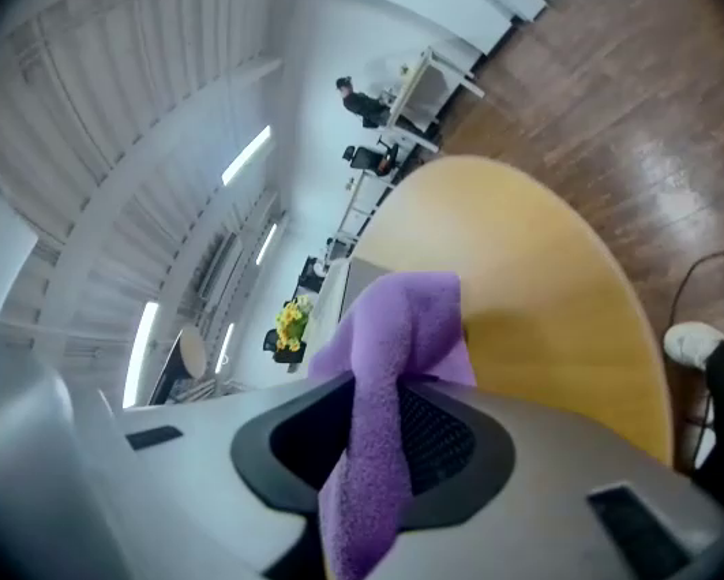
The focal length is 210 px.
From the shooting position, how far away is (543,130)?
28.66 inches

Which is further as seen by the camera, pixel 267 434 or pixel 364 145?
pixel 364 145

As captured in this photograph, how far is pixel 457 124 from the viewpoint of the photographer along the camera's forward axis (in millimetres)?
1810

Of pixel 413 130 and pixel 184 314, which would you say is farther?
pixel 184 314

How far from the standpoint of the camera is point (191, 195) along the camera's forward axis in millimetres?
2337

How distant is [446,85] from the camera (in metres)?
1.865

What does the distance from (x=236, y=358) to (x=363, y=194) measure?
4.860m

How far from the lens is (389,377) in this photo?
0.332 feet

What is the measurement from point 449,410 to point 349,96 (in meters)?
3.263

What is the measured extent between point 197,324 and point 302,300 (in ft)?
13.889

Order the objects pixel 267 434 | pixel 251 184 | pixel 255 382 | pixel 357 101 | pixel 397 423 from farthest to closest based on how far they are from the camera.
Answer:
pixel 255 382 → pixel 251 184 → pixel 357 101 → pixel 397 423 → pixel 267 434

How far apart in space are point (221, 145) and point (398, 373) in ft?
12.626

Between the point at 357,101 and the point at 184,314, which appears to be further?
the point at 184,314

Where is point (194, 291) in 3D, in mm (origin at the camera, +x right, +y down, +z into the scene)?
(-3095, 83, 3254)

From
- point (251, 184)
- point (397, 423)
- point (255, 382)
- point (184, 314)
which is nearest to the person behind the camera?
point (397, 423)

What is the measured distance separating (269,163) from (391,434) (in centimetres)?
523.9

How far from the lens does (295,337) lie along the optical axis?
69.4cm

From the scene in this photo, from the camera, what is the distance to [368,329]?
10.8 centimetres

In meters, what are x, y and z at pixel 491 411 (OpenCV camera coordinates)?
(0.047, 0.046, 0.063)

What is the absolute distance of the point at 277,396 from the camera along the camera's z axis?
77 mm

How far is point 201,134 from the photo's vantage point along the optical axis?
1.863 m

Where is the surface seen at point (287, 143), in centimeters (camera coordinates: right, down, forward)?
(-153.9, -286.4, 340.4)

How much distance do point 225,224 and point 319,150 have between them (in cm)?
236.0
